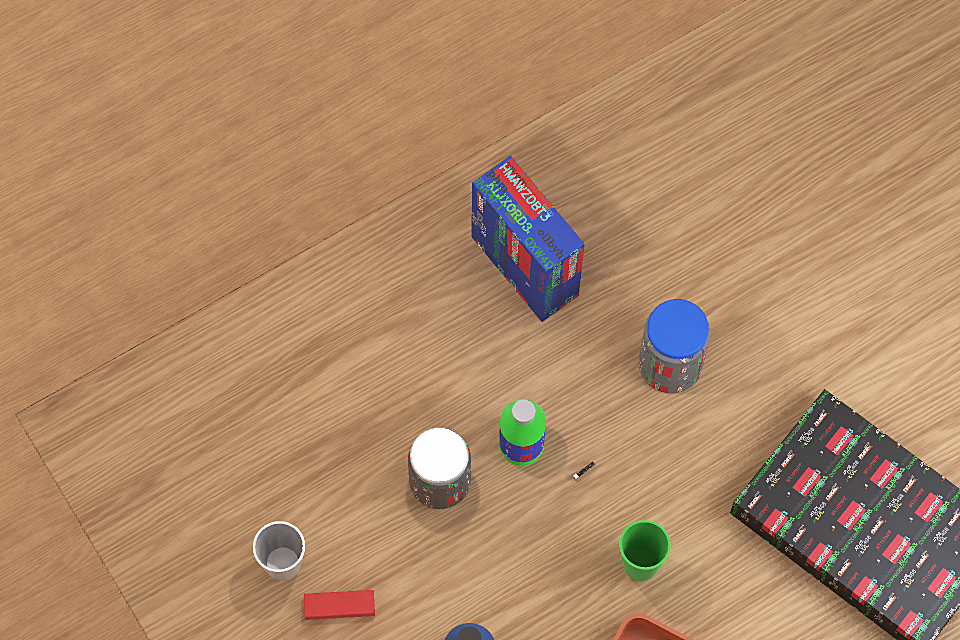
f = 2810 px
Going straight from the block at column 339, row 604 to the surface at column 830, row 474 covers 0.67 m.
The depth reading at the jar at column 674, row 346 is 3.65 m.
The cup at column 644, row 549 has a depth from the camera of 3.71 m.
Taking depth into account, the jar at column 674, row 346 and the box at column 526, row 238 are 0.24 m apart.
